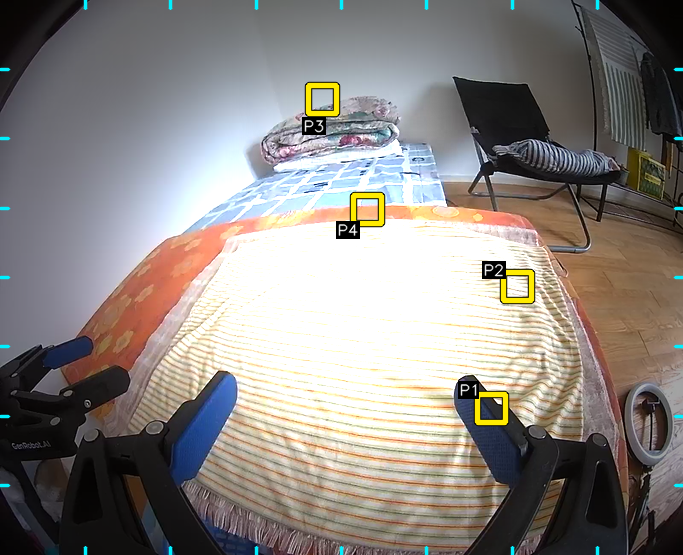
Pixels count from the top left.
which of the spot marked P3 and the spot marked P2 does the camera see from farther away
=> The more distant is the spot marked P3.
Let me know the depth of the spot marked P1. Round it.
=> The depth is 0.08 m.
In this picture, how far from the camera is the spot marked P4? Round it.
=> 0.60 m.
